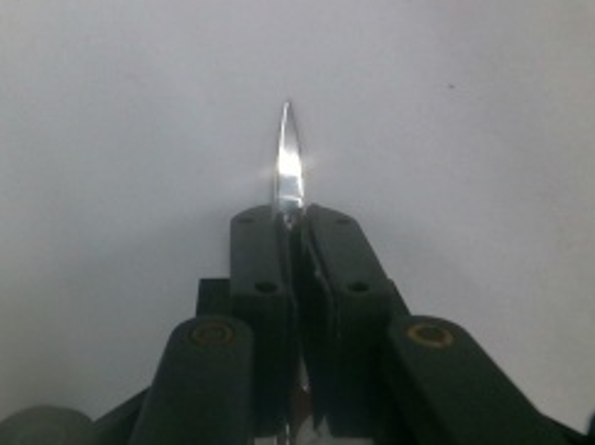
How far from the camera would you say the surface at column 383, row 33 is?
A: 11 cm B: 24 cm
A
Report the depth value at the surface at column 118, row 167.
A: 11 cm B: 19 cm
A
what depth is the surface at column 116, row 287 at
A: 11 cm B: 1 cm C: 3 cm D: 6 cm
A
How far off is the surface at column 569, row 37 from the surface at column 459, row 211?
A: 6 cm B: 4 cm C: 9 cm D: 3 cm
B
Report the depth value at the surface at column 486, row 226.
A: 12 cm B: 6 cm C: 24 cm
A
